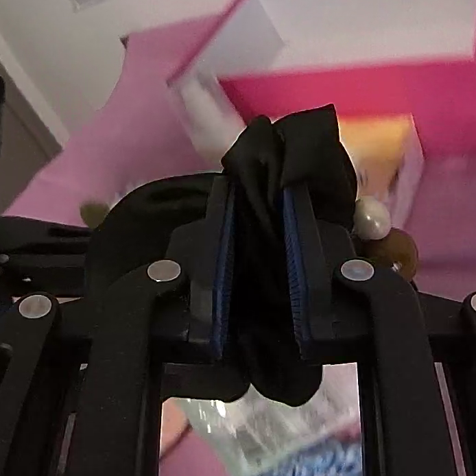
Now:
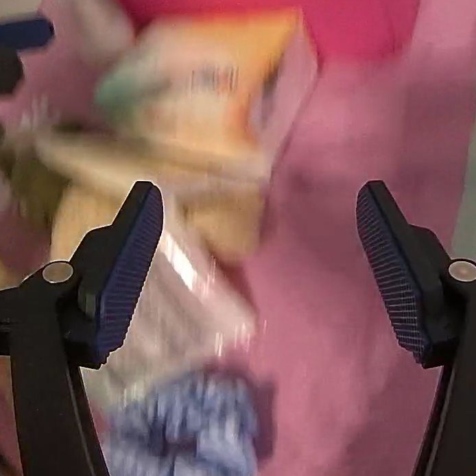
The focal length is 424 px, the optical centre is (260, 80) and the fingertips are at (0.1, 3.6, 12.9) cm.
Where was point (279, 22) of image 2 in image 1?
[396, 123]
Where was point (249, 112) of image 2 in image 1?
[380, 208]
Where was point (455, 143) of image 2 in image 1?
out of view
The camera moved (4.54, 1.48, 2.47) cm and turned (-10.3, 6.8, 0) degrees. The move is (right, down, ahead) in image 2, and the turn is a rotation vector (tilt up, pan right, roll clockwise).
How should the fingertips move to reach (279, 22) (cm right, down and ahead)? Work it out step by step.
Match in image 1: (396, 123)
Lens distortion: too large to triangulate
Depth by eye ≈ 25.6 cm
Right of the camera = (x − centre x) × depth ÷ focal length = (279 − 260) × 25.6 ÷ 424 = 1.1 cm
Down from the camera = (y − centre y) × depth ÷ focal length = (22 − 80) × 25.6 ÷ 424 = -3.5 cm
From the fingertips = (right, down, depth) − fingertips = (1.1, -3.5, 25.6) − (0.1, 3.6, 12.9) = (1.0, -7.1, 12.7) cm
Between the fingers? no
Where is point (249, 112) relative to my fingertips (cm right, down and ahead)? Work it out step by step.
Match in image 1: (380, 208)
Lens distortion: too large to triangulate
Depth by eye ≈ 21.6 cm
Right of the camera = (x − centre x) × depth ÷ focal length = (249 − 260) × 21.6 ÷ 424 = -0.6 cm
Down from the camera = (y − centre y) × depth ÷ focal length = (112 − 80) × 21.6 ÷ 424 = 1.6 cm
From the fingertips = (right, down, depth) − fingertips = (-0.6, 1.6, 21.6) − (0.1, 3.6, 12.9) = (-0.7, -2.0, 8.7) cm
Between the fingers? no
